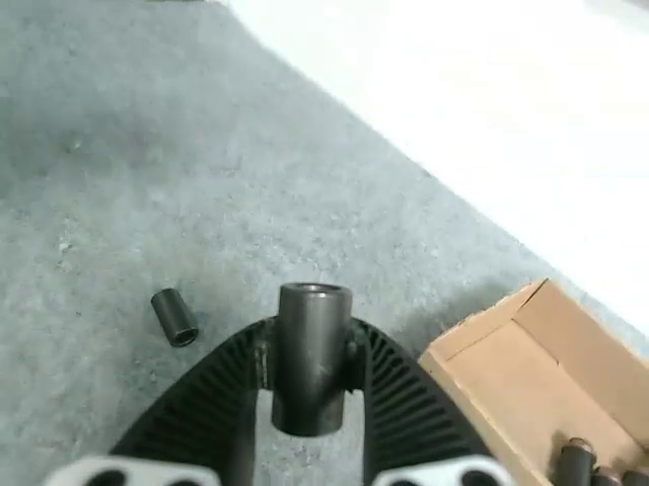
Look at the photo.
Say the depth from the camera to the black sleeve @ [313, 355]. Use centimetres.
In camera coordinates, the black sleeve @ [313, 355] has a depth of 11.3 centimetres.
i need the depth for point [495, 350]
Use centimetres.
Measured from the camera, point [495, 350] is 35.9 centimetres away.
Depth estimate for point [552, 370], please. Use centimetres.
In camera coordinates, point [552, 370] has a depth of 36.2 centimetres.
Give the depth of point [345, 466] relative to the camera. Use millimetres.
Point [345, 466] appears at a camera distance of 255 millimetres.
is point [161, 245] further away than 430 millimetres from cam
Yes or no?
No
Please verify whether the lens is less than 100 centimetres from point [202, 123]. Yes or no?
Yes
